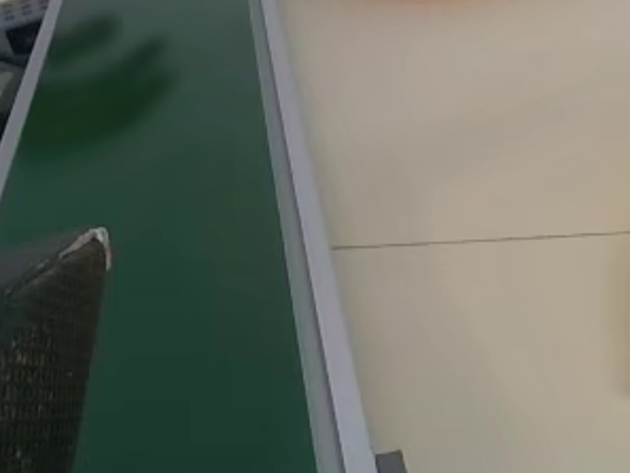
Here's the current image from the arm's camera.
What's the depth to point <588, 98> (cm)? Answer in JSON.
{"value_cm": 36.4}
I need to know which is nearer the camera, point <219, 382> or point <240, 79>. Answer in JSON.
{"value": "point <219, 382>"}
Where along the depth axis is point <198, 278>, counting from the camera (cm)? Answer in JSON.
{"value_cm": 20.9}
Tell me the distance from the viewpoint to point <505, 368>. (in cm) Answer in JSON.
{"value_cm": 25.7}
